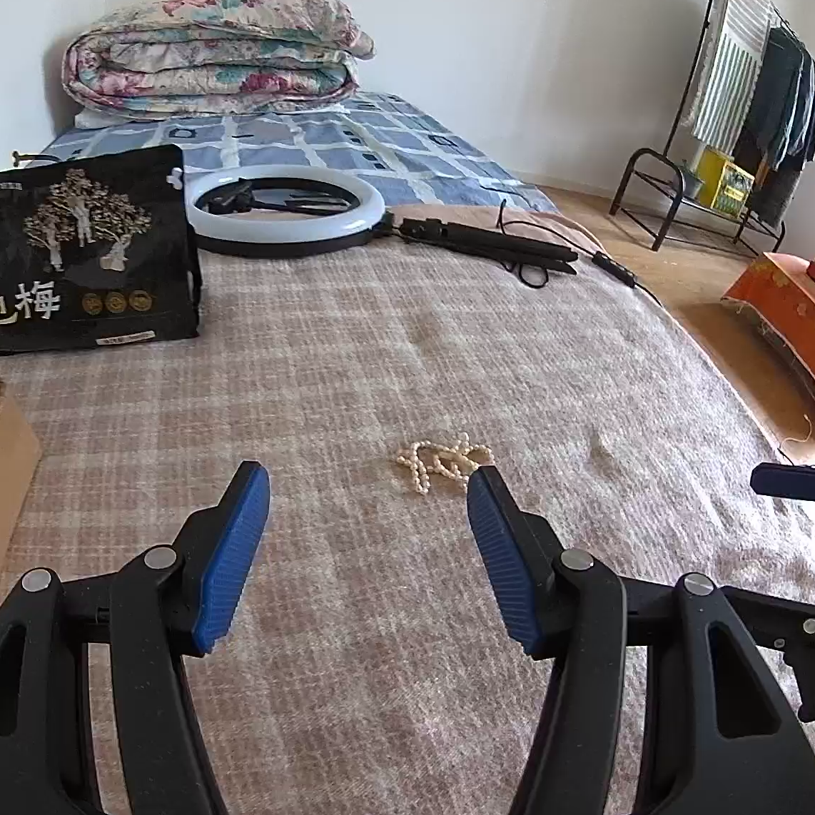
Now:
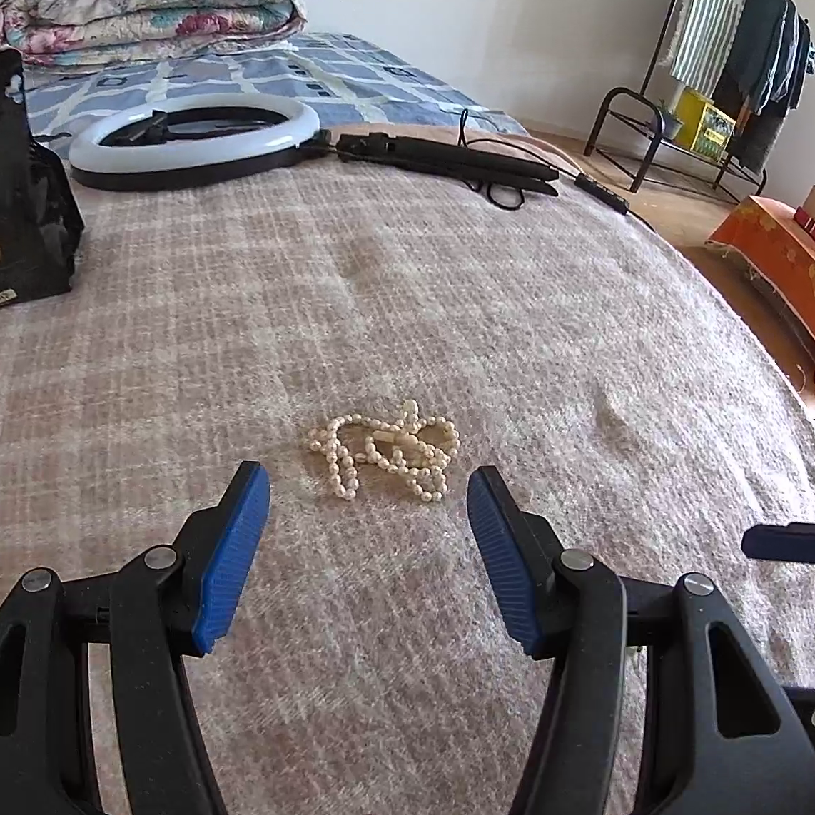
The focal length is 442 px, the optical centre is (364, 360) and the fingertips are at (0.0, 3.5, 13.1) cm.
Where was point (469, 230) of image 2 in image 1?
[504, 307]
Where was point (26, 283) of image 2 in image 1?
[166, 328]
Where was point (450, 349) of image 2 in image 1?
[489, 399]
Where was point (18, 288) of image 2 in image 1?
[158, 331]
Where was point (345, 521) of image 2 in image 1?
[421, 507]
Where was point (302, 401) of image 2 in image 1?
[390, 430]
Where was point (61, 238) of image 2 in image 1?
[193, 294]
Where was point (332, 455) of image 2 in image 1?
[414, 466]
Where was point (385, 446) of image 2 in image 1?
[446, 462]
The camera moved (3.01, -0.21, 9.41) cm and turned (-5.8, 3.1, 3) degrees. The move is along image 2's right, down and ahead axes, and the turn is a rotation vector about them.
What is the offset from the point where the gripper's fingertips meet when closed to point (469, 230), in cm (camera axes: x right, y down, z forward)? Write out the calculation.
In image 1: (504, 307)
Lens distortion: too large to triangulate
Depth by eye: about 31.2 cm
Right of the camera: about 7.8 cm
Down from the camera: about -9.7 cm
Offset = (right, down, depth) - fingertips = (7.8, -9.7, 31.2) - (0.0, 3.5, 13.1) = (7.8, -13.2, 18.1) cm
Between the fingers? no
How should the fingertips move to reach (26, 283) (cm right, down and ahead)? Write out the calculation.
In image 1: (166, 328)
Lens distortion: too large to triangulate
Depth by eye: about 19.5 cm
Right of the camera: about -19.3 cm
Down from the camera: about -4.4 cm
Offset = (right, down, depth) - fingertips = (-19.3, -4.4, 19.5) - (0.0, 3.5, 13.1) = (-19.3, -7.9, 6.4) cm
Between the fingers? no
